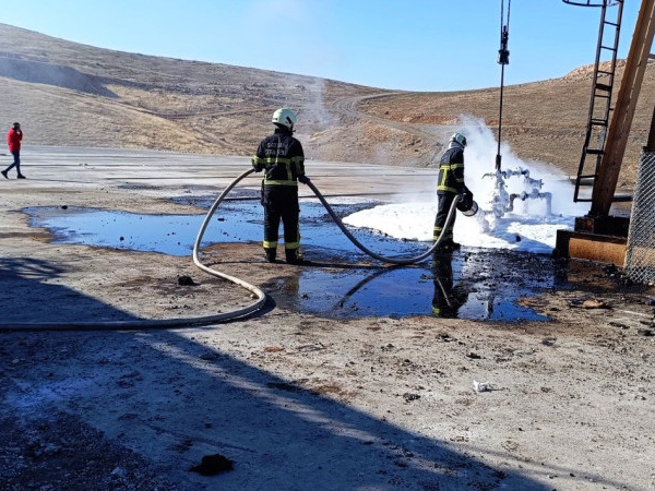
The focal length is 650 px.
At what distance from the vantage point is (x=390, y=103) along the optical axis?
6447cm

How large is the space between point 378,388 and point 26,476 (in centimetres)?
202

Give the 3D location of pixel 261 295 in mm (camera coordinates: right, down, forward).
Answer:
(-641, 485, 6398)

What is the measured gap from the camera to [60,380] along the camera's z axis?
13.8 ft

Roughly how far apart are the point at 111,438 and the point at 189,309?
265cm

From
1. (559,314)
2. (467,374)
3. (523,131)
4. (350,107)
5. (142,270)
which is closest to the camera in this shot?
(467,374)

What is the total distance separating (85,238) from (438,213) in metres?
5.32

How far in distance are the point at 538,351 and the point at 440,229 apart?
195 inches

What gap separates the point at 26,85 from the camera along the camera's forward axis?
55.8m

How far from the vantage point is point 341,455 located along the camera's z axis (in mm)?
3278

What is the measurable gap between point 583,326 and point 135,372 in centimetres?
385

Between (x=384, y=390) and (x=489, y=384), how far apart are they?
2.35 feet

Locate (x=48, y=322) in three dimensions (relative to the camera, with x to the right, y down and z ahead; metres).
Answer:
(-2.21, 0.61, 5.33)

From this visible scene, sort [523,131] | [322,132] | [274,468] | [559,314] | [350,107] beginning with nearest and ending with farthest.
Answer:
[274,468] → [559,314] → [523,131] → [322,132] → [350,107]

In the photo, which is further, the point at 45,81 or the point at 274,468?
the point at 45,81

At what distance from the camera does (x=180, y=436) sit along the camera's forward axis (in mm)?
3456

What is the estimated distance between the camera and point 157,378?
14.1 feet

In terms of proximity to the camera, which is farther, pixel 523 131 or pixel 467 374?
pixel 523 131

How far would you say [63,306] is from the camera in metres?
5.99

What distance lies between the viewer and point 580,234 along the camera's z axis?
9210 mm

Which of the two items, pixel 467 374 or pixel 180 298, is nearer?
pixel 467 374

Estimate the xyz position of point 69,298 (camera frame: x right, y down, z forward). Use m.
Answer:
(-2.42, 0.50, 6.28)

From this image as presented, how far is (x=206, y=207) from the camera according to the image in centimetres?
1476
